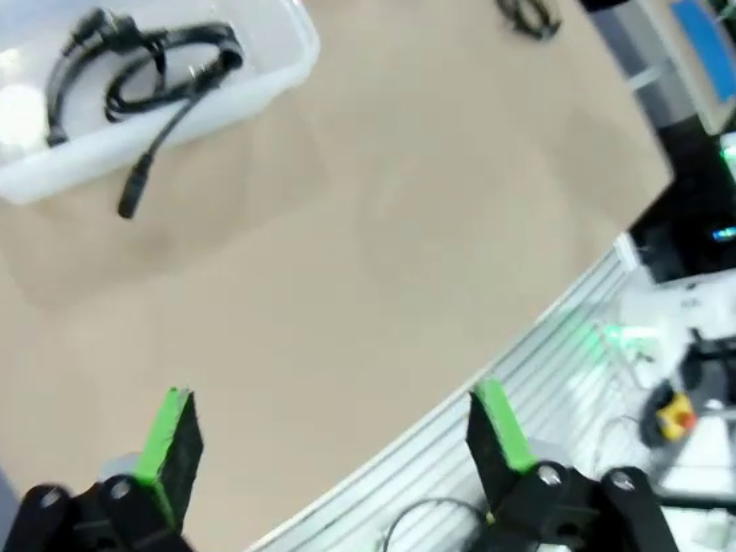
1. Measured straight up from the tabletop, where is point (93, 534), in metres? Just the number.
0.339
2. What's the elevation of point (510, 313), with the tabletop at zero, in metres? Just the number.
0.000
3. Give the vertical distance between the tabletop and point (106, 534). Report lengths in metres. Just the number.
0.340
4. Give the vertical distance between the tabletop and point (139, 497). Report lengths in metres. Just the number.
0.343
